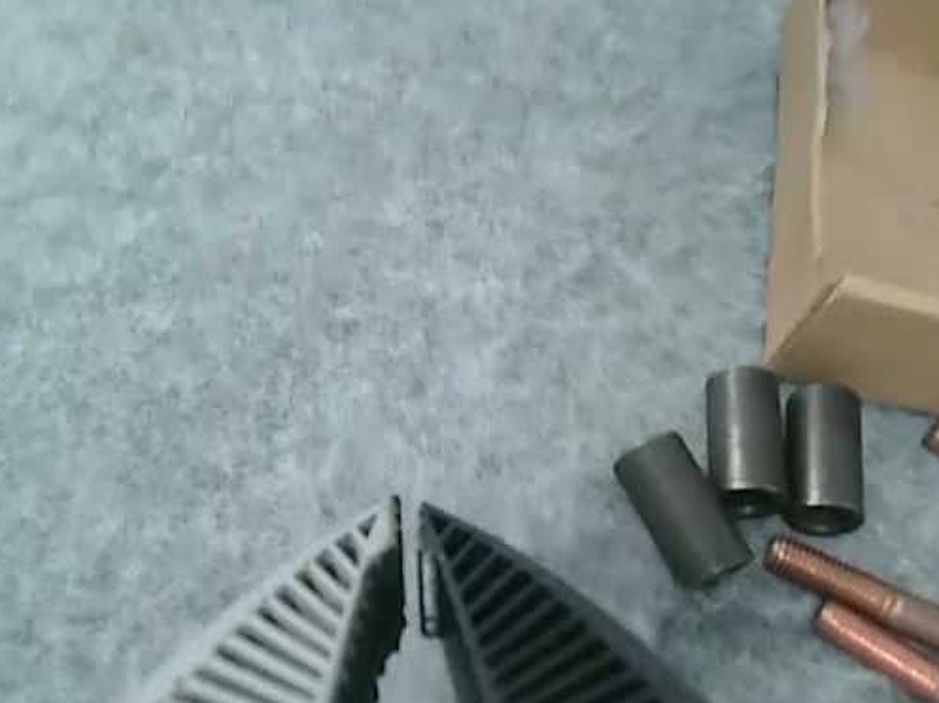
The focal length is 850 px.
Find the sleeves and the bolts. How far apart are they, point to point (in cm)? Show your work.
Sleeves: at (745, 443), depth ~ 18.9 cm
Bolts: at (902, 618), depth ~ 18.1 cm
Gap in the image plane ~ 4.7 cm
Depth gap = 18.9 - 18.1 = 0.8 cm
Total distance = sqrt(gap in the image plane**2 + depth gap**2) = sqrt(4.7**2 + 0.8**2) = 4.8 cm
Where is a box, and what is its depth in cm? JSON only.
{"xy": [883, 333], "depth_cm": 19.3}
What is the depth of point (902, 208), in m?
0.251
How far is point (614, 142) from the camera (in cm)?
24.5
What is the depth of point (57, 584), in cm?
17.3
